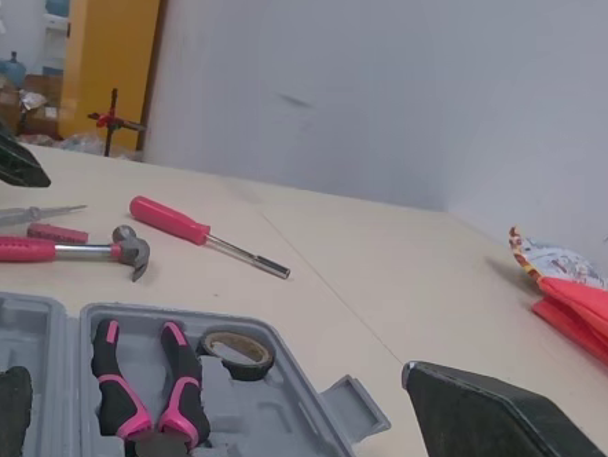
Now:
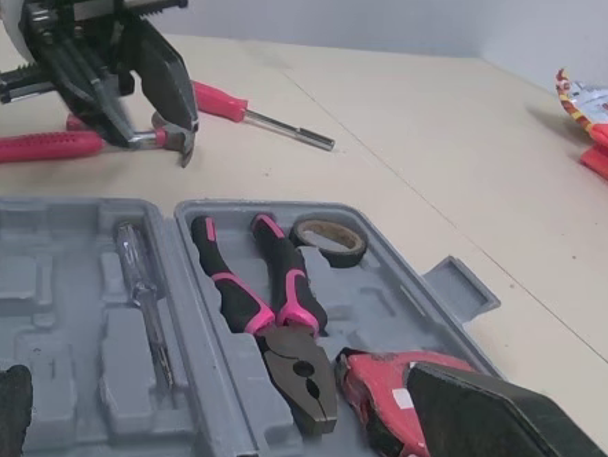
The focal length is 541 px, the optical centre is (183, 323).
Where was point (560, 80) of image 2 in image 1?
[513, 236]
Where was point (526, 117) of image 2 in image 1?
[482, 267]
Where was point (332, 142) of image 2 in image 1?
[287, 271]
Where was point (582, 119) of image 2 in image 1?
[533, 272]
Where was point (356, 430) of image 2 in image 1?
out of view
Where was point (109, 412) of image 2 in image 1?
out of view
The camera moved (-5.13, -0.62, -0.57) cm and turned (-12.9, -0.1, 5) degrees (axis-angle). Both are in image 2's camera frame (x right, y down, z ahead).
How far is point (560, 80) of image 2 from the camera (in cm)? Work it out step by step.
Same point in image 1: (513, 236)
Lens distortion: too large to triangulate
Depth by eye ≈ 65.1 cm
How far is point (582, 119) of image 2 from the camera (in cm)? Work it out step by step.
Same point in image 1: (533, 272)
Lens distortion: too large to triangulate
Depth by eye ≈ 60.0 cm
